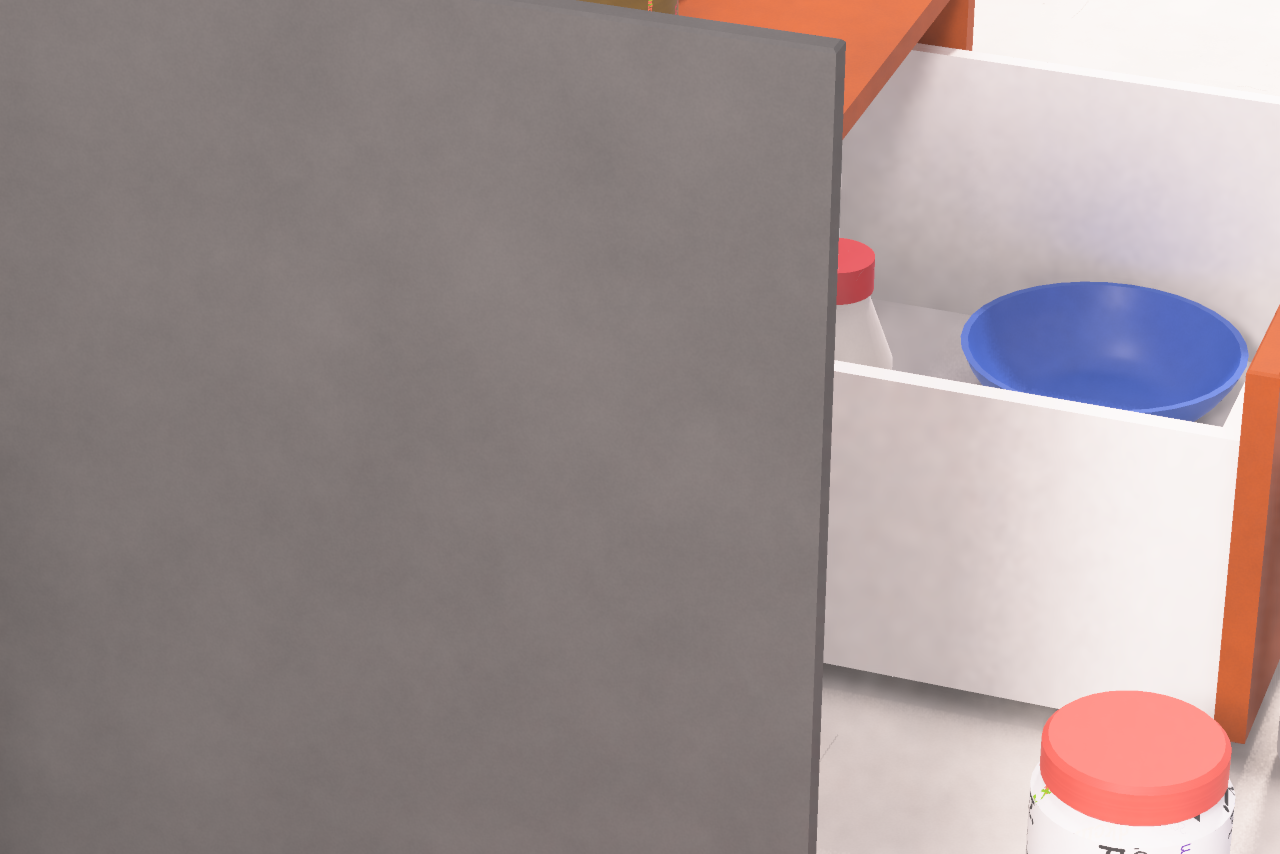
Query: Could you figure out which of the jar at (1131, 779) and the bowl at (1107, 348) is farther away?
Result: the bowl
Query: what's the real distance the point at (930, 419) to the bowl at (1107, 348)
[m]
Result: about 0.28m
Query: Depth to the point at (537, 335), please. [m]
Result: about 1.00m
Query: How far do you reckon the jar at (1131, 779) is from the point at (537, 335)? [m]
Result: about 0.33m
Query: Which of the point at (180, 821) or the point at (1217, 119) is the shorter distance from the camera?
Result: the point at (180, 821)
